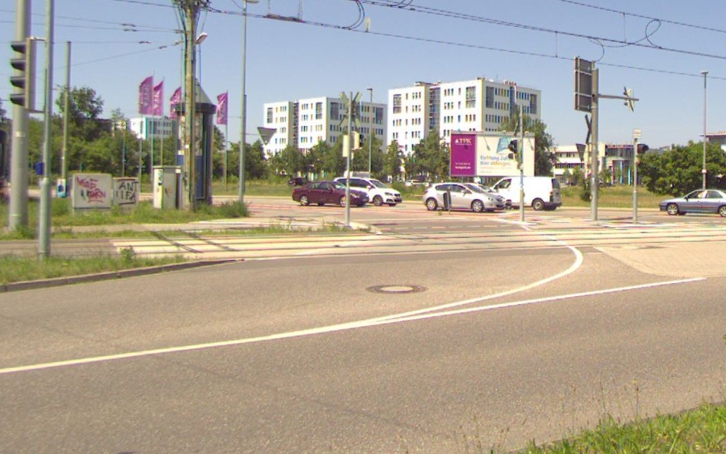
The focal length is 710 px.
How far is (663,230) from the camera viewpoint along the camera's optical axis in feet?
68.1

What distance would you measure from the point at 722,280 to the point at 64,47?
36.9 metres

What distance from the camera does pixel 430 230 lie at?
20.1 metres

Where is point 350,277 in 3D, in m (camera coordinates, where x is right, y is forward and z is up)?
(-0.16, 10.41, -0.69)

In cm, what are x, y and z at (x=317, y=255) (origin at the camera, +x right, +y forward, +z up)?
(-81, 1344, -49)

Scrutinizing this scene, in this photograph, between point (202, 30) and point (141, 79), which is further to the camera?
point (141, 79)

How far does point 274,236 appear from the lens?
17.7 meters

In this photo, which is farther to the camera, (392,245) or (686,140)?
(686,140)

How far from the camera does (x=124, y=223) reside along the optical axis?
20917mm

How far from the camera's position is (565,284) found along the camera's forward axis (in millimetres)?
9671

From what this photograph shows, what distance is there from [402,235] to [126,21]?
41.8 ft

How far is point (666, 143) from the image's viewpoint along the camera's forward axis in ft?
200

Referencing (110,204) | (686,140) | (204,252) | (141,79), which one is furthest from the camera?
(141,79)

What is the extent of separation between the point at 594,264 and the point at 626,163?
187ft

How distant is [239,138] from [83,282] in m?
20.8

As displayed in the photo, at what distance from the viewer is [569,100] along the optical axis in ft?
93.0

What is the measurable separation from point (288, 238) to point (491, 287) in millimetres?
8665

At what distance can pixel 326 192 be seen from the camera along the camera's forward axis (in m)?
41.2

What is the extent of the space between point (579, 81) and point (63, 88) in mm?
26669

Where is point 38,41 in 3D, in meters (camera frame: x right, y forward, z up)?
(-5.06, 11.54, 2.82)

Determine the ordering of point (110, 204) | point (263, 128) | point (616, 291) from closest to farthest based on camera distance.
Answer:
point (616, 291)
point (110, 204)
point (263, 128)

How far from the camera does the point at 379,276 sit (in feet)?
34.8

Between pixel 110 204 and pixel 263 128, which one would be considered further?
pixel 263 128
